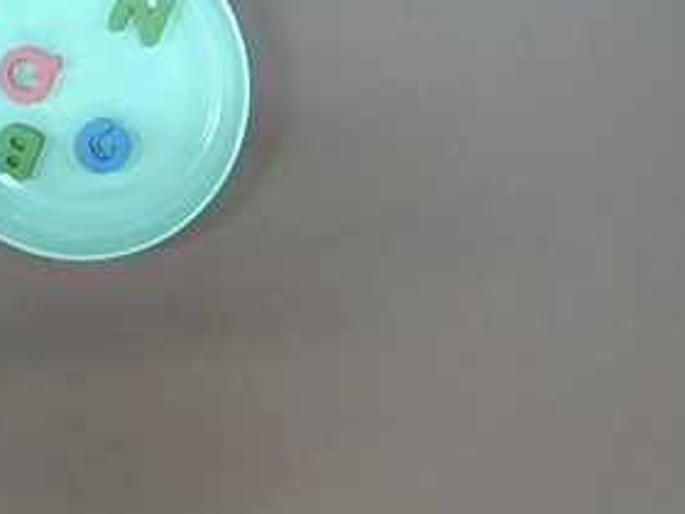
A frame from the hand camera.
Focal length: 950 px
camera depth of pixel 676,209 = 57.8 centimeters
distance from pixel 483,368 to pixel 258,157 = 19.1 centimeters
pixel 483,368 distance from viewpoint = 60.0 centimeters
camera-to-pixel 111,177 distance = 55.4 centimeters
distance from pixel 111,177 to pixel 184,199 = 4.8 centimeters
